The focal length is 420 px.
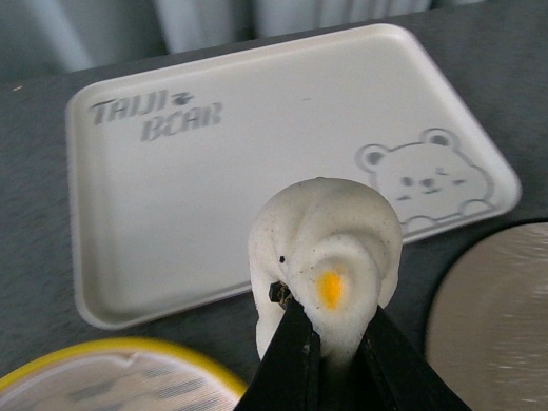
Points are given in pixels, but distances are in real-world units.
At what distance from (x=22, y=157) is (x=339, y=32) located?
0.37 metres

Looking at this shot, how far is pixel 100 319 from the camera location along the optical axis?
29.8cm

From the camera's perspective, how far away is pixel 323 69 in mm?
483

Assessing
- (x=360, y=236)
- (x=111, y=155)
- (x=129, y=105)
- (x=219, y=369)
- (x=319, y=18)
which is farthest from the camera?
(x=319, y=18)

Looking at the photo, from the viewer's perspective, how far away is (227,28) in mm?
505

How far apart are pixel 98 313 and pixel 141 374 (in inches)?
2.54

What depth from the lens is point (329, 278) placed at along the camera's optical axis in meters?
0.08

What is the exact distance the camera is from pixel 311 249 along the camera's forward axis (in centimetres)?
8.3

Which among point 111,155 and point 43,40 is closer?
point 111,155

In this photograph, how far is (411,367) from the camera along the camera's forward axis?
6.9cm

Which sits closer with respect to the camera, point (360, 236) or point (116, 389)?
point (360, 236)

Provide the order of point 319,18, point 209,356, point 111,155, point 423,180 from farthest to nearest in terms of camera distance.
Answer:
1. point 319,18
2. point 111,155
3. point 423,180
4. point 209,356

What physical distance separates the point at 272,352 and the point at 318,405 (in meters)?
0.02

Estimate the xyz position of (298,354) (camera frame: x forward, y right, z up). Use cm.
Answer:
(7.1, 0.4, -2.5)

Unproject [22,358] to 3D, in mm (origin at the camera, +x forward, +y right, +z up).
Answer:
(297, -176, -107)

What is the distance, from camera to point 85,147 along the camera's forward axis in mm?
417

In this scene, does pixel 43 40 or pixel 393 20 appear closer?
pixel 43 40

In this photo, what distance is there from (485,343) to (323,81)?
0.32 metres

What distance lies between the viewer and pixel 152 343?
0.26 metres

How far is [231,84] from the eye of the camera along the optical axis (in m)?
0.47

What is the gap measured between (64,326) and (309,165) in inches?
9.57

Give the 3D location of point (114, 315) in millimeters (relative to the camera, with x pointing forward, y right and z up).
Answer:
(305, -115, -79)

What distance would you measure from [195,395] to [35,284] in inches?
6.49
